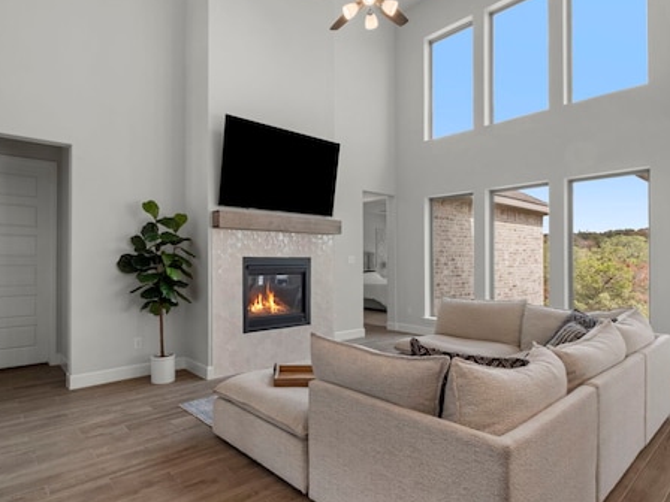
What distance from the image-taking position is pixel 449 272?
6809mm

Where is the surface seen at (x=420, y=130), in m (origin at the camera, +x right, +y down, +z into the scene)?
(1.35, -1.94, 6.97)

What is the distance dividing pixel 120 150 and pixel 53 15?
52.8 inches

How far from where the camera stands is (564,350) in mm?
2183

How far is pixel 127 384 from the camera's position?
4.06 metres

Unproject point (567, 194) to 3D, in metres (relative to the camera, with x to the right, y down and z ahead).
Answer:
(2.85, -0.69, 5.52)

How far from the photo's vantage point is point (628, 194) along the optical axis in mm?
5124

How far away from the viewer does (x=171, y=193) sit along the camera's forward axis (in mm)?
4604

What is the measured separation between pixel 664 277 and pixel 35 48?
669 centimetres

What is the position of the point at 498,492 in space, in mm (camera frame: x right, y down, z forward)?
(540, 808, 1468)

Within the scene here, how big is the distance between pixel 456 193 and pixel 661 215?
243 cm

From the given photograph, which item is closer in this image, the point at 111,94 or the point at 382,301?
the point at 111,94

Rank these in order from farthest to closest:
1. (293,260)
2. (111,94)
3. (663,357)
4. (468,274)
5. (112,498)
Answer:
(468,274) > (293,260) > (111,94) > (663,357) > (112,498)

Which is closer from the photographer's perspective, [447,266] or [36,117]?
[36,117]

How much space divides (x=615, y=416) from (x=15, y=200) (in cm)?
569

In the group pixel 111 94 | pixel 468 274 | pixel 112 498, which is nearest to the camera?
pixel 112 498

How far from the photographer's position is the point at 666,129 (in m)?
4.77

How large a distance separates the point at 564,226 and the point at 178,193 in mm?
4691

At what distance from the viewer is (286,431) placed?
236 cm

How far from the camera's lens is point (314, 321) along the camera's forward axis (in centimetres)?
526

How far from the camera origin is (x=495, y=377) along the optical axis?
1668 mm

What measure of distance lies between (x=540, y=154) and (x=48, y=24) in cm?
571
